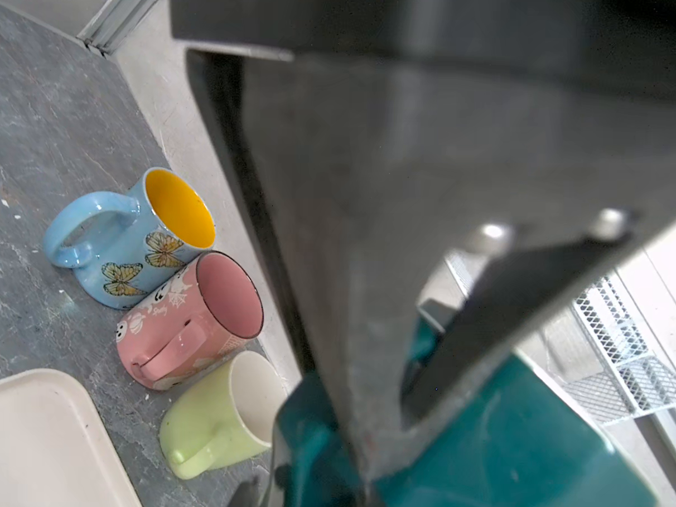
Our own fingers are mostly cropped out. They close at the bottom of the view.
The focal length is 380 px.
fingertips to the mug near column 154, row 226, forward component along the gripper's pointing direction only, in cm? Answer: 23.5
Left or right of the claw is the mug near column 154, row 226? Answer: left
